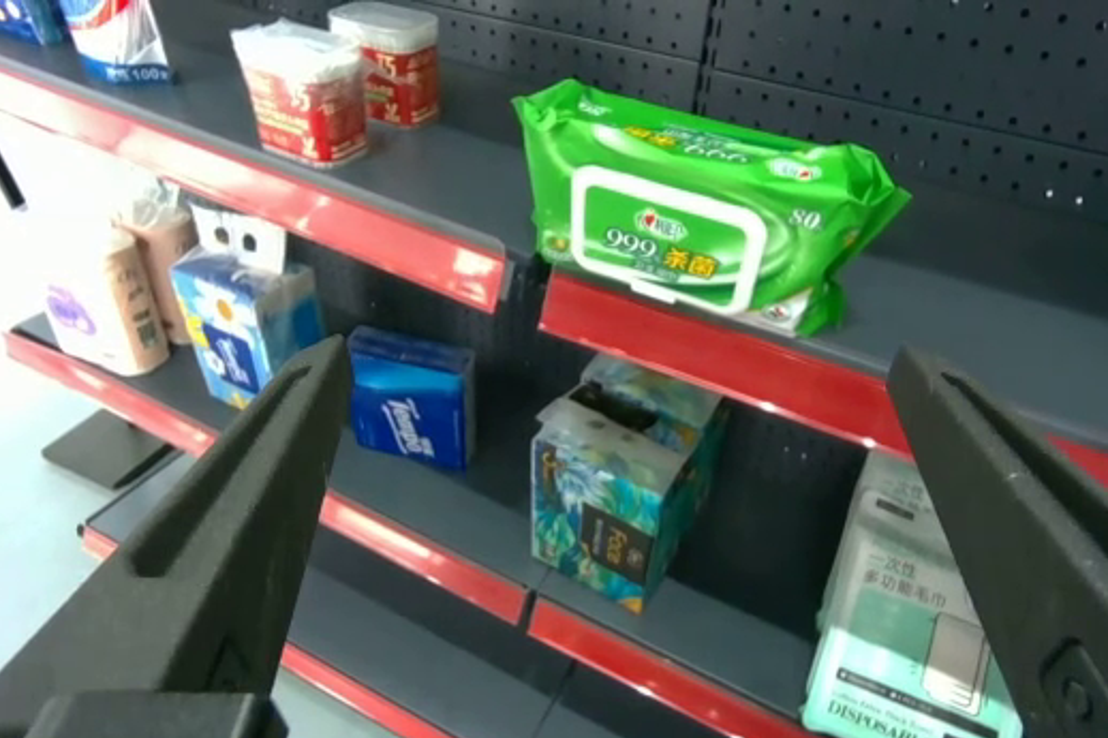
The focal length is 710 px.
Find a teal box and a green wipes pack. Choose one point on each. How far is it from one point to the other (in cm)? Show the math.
Teal box: at (253, 311), depth ≈ 79.9 cm
Green wipes pack: at (717, 212), depth ≈ 37.1 cm
Offset across the image ≈ 43.7 cm
Depth offset = 79.9 - 37.1 = 42.8 cm
Distance = sqrt(offset across the image^2 + depth offset^2) = sqrt(43.7^2 + 42.8^2) = 61.2 cm
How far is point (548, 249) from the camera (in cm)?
45.0
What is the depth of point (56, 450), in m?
2.007
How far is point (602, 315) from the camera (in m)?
0.453
